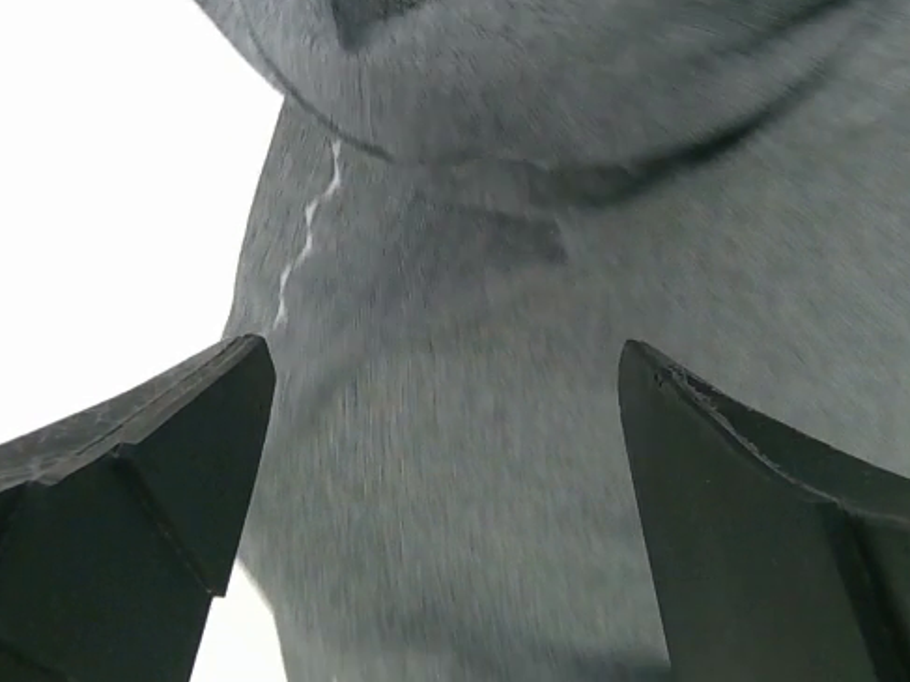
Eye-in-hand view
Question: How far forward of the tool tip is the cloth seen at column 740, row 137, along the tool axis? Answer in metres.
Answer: 0.074 metres

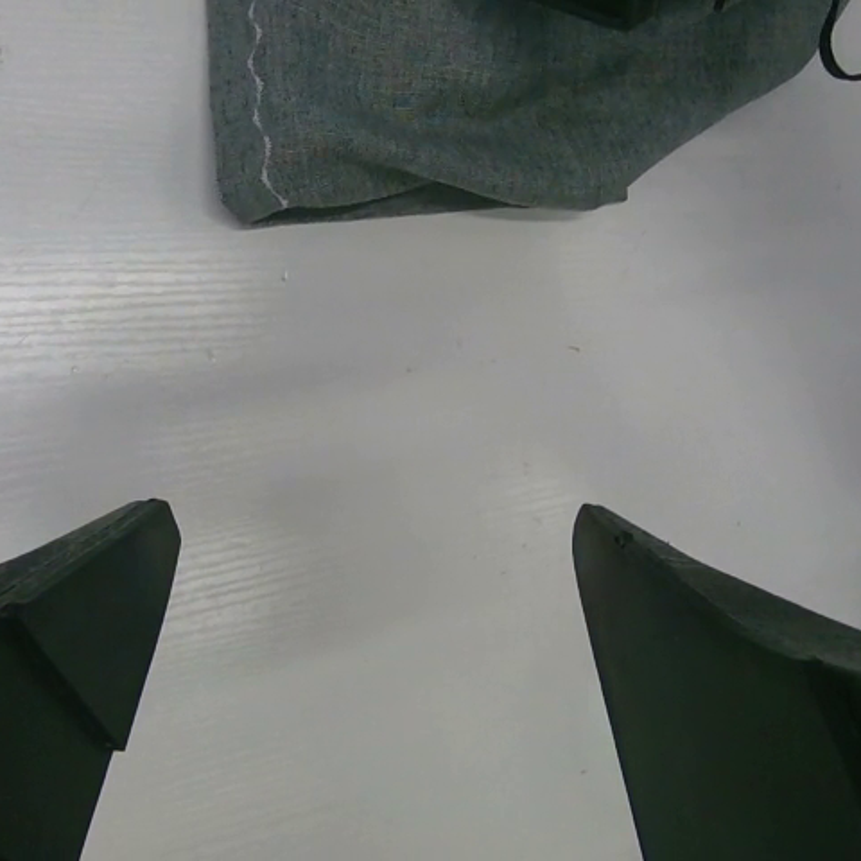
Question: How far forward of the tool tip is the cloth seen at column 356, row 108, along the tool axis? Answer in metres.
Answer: 0.184 metres

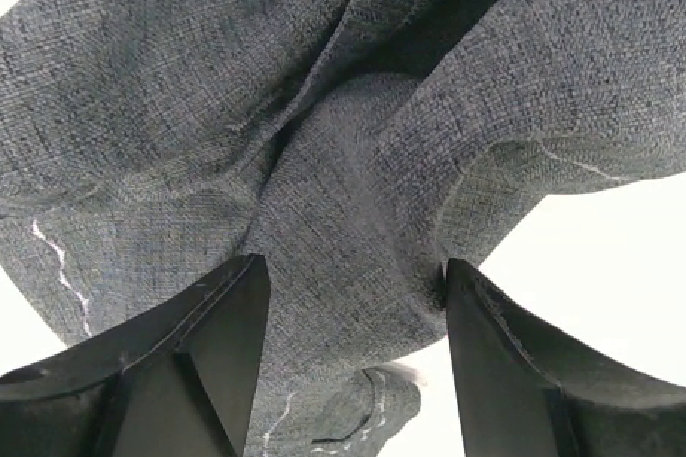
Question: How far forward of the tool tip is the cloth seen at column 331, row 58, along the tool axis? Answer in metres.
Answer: 0.038 metres

